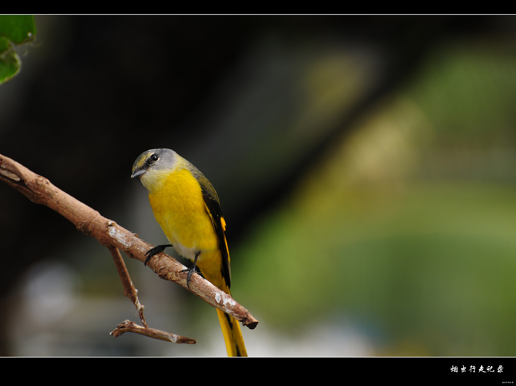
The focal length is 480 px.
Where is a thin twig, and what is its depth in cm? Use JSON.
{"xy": [148, 333], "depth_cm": 27.2}
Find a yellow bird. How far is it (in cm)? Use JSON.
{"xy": [191, 224], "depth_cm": 32.7}
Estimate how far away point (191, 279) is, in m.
0.279
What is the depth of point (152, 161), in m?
0.320
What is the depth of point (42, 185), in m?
0.278
